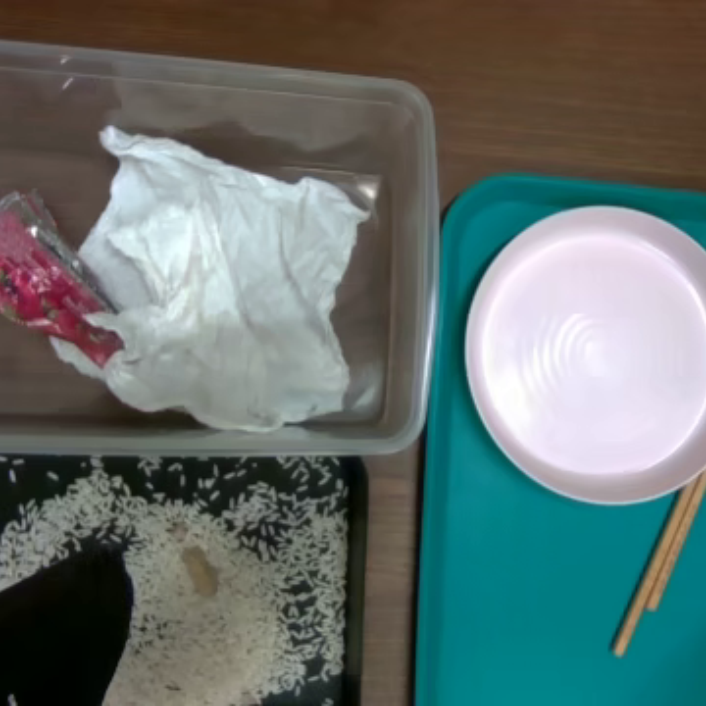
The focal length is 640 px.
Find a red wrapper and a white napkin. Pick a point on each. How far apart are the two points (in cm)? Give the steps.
Red wrapper: at (10, 255), depth ≈ 34.3 cm
White napkin: at (214, 252), depth ≈ 37.3 cm
Offset across the image ≈ 10.1 cm
Depth offset = 37.3 − 34.3 = 3.0 cm
Distance = √(offset across the image² + depth offset²) = √(10.1² + 3.0²) = 10.5 cm
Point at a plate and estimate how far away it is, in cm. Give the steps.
Location: (606, 342)
Opposite edges: (608, 206), (608, 503)
Span in the image = 503 − 206 = 297 px
Real span ≈ 18.8 cm
Distance = focal length × real span / span in the image = 640 × 18.8 / 297 = 40.5 cm
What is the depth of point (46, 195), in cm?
38.1
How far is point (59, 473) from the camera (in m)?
0.363
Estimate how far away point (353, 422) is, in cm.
39.4
